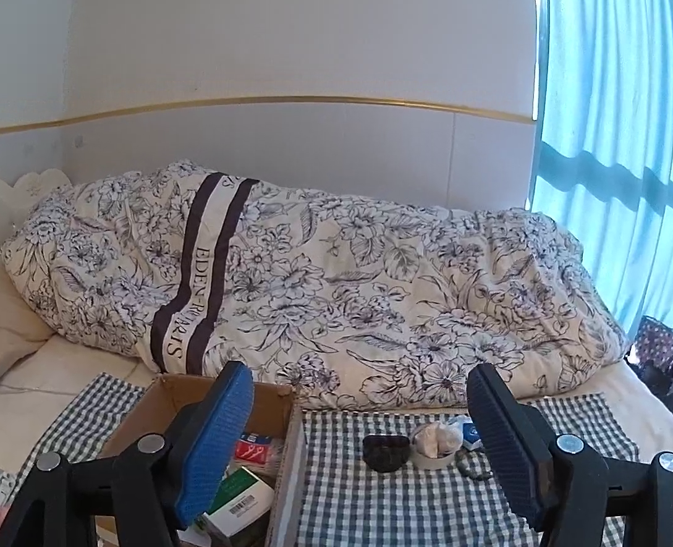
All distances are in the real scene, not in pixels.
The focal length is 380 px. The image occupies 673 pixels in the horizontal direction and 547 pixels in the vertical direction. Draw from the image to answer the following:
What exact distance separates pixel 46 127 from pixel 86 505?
189.2cm

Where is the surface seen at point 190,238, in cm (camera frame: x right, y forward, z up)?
(-37.1, 91.7, 8.7)

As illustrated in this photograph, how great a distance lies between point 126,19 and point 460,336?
1.764m

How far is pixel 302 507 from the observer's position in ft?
1.548

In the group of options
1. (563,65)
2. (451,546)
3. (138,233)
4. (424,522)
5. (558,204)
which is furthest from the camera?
(558,204)

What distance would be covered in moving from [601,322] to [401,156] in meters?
0.900

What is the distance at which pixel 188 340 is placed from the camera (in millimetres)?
697

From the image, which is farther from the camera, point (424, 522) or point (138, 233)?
point (138, 233)

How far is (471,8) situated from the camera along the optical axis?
110.0 cm

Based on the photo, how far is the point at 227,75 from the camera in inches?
50.13

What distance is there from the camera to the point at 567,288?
808 millimetres

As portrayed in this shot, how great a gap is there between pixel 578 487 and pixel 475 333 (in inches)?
28.25

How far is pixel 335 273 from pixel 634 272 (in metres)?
1.571

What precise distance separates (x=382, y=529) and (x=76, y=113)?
6.222ft

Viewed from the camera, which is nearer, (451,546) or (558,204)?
(451,546)

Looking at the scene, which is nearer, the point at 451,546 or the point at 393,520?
the point at 451,546

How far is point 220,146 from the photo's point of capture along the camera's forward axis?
1353mm

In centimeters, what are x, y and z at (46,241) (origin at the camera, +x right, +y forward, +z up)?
(-75.4, 77.3, 8.0)

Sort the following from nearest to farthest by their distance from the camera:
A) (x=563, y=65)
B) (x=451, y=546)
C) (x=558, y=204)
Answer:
(x=451, y=546) < (x=563, y=65) < (x=558, y=204)

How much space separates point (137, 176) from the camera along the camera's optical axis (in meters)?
1.042

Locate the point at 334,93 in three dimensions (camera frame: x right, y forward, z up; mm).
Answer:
(-13, 1272, 649)

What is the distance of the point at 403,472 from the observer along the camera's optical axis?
21.01 inches

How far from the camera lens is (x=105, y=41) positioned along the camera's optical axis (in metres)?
1.233
